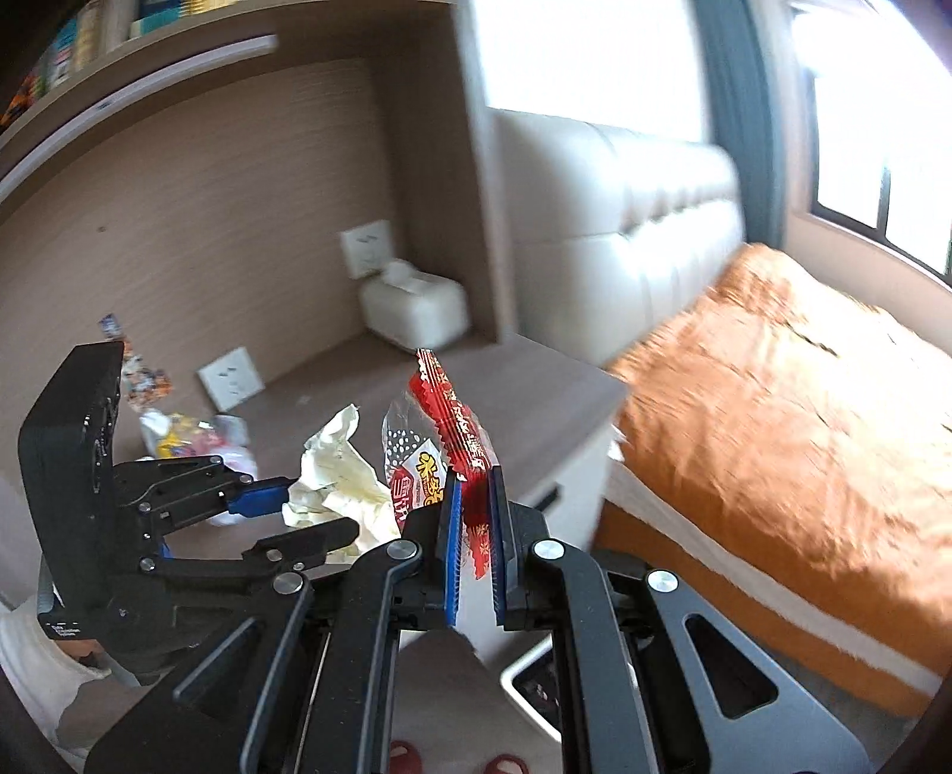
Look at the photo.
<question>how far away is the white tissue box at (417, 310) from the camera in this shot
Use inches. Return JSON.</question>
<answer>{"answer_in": 19.5}</answer>
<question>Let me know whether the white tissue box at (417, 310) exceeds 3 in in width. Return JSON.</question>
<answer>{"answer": true}</answer>
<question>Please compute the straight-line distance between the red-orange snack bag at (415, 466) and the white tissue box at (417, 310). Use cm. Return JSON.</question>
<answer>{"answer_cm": 38.3}</answer>
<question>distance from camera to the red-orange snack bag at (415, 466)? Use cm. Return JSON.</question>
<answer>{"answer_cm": 14.4}</answer>
